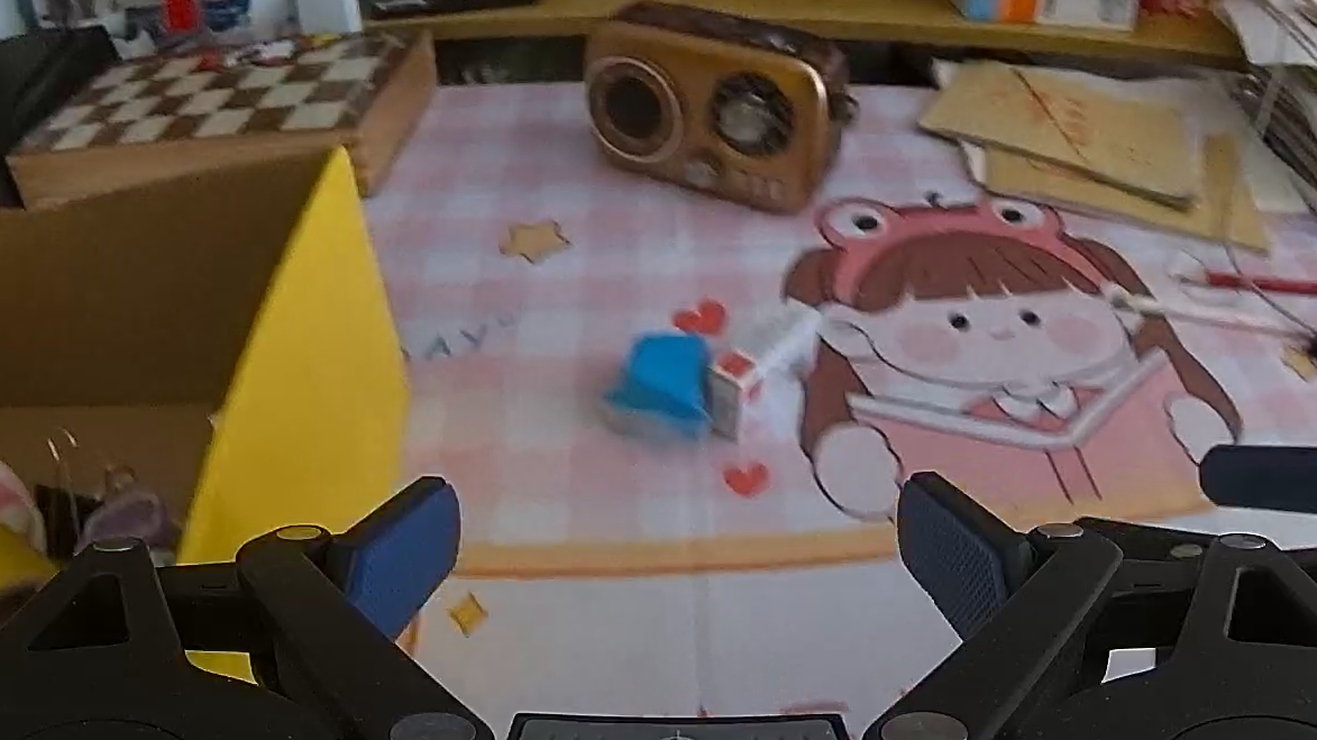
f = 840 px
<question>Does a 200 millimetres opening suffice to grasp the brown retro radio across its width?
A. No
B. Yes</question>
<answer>B</answer>
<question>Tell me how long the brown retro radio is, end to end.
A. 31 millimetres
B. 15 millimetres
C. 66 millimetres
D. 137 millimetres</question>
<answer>D</answer>
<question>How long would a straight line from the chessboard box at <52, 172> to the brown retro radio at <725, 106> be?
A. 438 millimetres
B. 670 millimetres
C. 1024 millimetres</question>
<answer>A</answer>
